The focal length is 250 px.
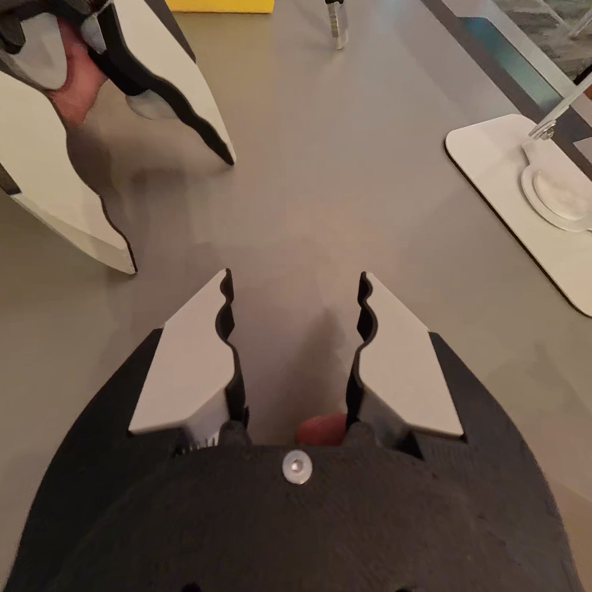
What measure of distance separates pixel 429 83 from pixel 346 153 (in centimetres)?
18.1

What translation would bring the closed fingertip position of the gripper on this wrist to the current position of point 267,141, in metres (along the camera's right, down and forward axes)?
(-0.024, -0.114, 0.055)

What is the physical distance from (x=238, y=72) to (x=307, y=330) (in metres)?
0.245

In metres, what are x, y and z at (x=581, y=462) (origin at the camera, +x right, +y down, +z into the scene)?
(0.196, 0.114, 0.170)

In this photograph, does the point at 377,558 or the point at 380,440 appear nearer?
the point at 377,558

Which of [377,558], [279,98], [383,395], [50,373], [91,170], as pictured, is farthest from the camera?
[279,98]

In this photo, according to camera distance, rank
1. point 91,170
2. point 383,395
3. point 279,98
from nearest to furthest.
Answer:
point 383,395
point 91,170
point 279,98

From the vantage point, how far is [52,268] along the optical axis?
0.458 ft

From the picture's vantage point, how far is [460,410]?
6.4cm

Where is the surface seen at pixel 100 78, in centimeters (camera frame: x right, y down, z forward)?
(-11.2, -12.4, 14.2)

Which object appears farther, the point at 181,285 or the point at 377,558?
the point at 181,285

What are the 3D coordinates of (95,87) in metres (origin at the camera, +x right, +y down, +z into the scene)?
(-0.115, -0.119, 0.142)

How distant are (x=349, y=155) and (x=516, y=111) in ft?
0.894

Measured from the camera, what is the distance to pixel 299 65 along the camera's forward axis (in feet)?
0.826

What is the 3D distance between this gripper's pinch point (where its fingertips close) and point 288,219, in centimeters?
5.4

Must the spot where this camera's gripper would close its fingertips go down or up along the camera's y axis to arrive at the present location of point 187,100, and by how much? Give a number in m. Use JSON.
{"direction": "up", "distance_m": 0.097}

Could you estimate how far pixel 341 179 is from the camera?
21.2 cm

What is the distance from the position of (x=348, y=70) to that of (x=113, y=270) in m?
0.305

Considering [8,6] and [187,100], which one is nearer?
[8,6]

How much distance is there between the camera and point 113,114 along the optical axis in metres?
0.183

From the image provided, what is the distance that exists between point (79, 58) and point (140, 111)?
0.037 metres

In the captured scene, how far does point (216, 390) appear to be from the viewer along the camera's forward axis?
6.8cm

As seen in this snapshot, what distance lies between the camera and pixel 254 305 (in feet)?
0.518

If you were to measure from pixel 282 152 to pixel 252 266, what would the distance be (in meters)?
0.109

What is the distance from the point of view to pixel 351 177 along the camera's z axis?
215 millimetres

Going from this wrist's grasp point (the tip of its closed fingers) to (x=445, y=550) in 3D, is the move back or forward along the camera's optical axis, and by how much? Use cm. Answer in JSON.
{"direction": "back", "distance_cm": 11.3}

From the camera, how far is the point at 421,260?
20.0 centimetres
